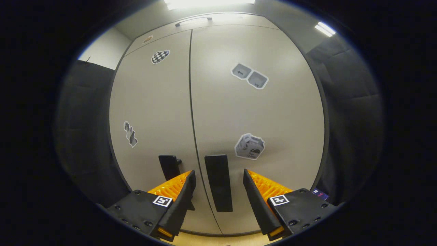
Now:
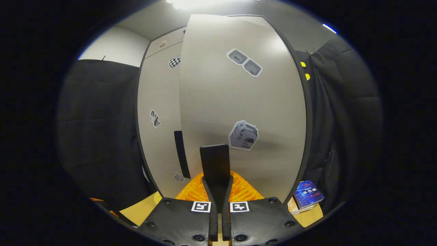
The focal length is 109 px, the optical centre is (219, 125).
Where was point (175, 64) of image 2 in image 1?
[160, 58]
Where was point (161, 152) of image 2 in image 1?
[143, 178]
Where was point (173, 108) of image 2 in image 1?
[154, 119]
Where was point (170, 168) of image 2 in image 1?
hidden
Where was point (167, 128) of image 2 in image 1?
[146, 147]
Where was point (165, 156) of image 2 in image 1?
[150, 183]
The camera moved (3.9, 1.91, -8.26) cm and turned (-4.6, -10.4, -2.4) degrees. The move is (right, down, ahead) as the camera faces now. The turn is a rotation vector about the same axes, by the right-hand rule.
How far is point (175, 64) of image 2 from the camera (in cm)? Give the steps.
Match in image 1: (160, 58)
Lens distortion: too large to triangulate
Depth by eye ≈ 26.9 cm
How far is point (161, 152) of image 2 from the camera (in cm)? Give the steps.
Match in image 1: (143, 178)
Lens distortion: too large to triangulate
Depth by eye ≈ 29.7 cm
